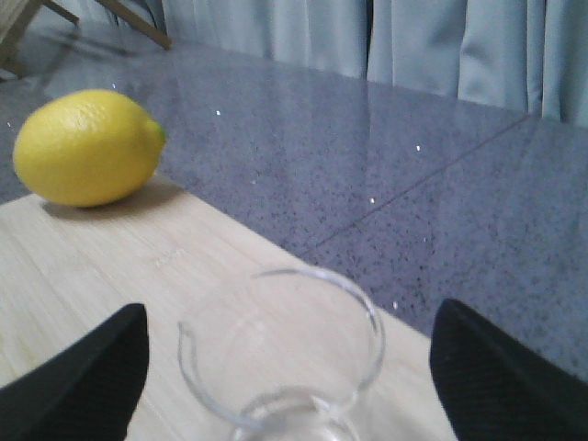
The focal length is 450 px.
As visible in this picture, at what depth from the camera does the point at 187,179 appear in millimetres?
349

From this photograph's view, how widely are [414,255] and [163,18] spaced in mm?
807

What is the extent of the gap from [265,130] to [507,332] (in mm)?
293

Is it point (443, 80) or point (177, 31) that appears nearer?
point (443, 80)

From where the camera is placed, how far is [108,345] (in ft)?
0.30

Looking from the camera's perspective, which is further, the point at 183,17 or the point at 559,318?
the point at 183,17

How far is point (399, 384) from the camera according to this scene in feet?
0.53

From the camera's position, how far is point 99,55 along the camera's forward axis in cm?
75.2

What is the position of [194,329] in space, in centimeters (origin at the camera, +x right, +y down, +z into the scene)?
(-4.3, 4.9, 18.7)

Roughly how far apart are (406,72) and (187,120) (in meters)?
0.25

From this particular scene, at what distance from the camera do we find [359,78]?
1.875ft

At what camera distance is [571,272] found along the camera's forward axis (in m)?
0.23

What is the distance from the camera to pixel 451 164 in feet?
1.15

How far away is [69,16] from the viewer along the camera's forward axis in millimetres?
1073

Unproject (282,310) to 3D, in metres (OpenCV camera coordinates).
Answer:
(-0.007, 0.043, 0.194)

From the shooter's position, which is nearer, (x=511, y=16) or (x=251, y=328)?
(x=251, y=328)

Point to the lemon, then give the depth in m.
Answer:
(87, 147), 0.243 m

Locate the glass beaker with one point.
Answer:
(282,355)

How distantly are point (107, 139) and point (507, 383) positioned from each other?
0.743ft
